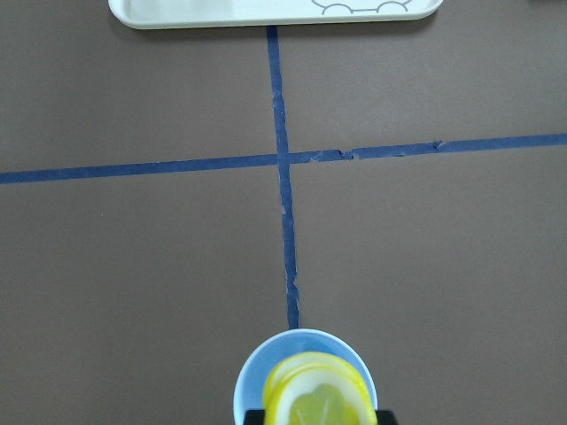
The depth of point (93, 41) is 37.2 centimeters.
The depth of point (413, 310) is 31.1 centimeters.
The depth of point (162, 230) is 32.9 centimeters.
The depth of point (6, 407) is 29.8 centimeters.
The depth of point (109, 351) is 30.7 centimeters.
